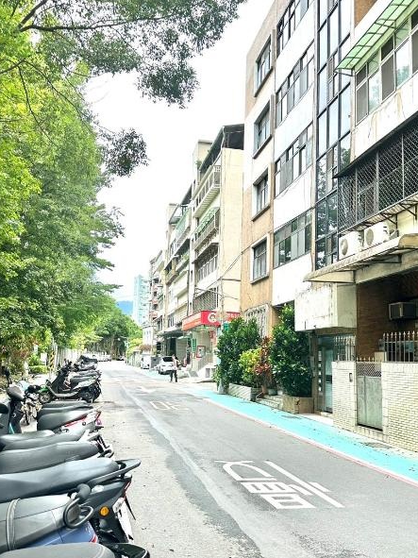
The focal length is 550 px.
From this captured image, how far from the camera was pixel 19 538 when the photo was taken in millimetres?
2826

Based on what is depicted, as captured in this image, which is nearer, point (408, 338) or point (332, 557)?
point (332, 557)

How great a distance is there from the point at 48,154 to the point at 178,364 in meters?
38.3

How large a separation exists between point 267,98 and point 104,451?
77.0 feet

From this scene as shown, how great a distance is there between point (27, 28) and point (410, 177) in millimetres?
8314

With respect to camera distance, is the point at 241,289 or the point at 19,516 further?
the point at 241,289

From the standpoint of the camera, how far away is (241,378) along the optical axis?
24.0m

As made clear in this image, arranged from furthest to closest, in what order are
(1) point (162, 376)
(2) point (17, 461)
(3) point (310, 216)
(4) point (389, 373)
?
(1) point (162, 376), (3) point (310, 216), (4) point (389, 373), (2) point (17, 461)

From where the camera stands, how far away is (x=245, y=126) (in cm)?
2971

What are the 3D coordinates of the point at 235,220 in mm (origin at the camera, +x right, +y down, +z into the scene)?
(1867, -4088, 38819)

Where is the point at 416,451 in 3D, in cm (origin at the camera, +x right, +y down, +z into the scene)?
(394, 328, 1035)

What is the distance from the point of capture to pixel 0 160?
1021cm

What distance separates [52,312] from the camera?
18.9m

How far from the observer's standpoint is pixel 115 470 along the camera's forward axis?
3.78 m

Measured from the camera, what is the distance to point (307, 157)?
19.8 m

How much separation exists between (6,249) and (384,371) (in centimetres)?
1209

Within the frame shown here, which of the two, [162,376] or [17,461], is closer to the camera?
[17,461]

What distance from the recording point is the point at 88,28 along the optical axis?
1084cm

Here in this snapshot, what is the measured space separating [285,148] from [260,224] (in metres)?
4.15

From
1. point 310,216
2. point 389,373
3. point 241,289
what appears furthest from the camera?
point 241,289

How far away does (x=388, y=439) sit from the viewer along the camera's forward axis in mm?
11532

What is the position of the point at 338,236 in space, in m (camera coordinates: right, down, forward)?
(3.80, -1.24, 16.17)

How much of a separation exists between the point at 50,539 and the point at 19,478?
0.94 m
